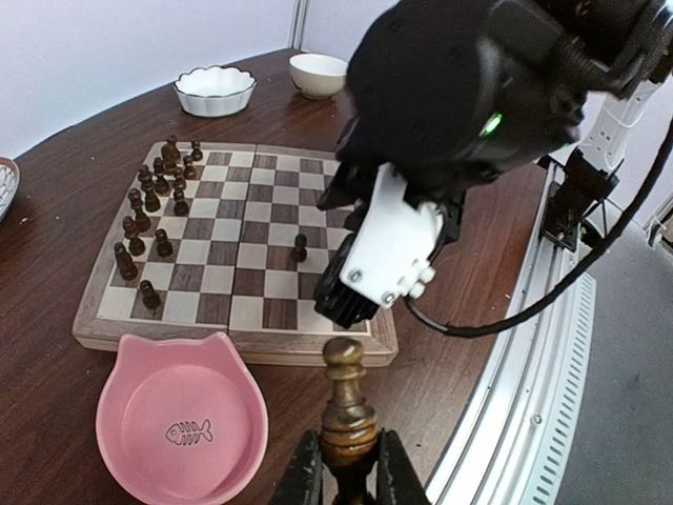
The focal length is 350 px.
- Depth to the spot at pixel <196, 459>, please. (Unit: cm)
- 21.7 cm
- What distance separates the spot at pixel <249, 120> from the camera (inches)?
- 20.8 in
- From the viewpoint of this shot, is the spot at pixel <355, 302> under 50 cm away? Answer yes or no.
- yes
